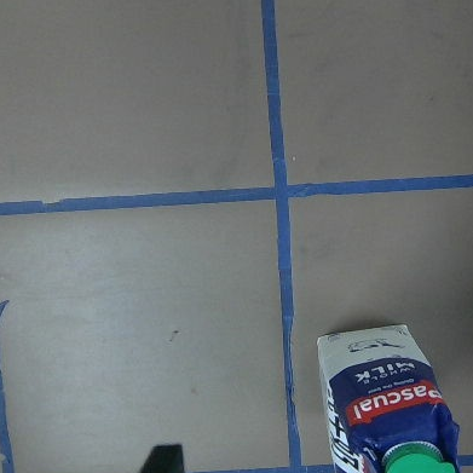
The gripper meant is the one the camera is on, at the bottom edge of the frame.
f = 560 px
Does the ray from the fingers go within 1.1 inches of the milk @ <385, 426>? no
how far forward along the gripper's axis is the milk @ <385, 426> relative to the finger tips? around 5.1 inches
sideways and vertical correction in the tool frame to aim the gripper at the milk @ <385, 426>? right 1.1 inches and down 1.9 inches
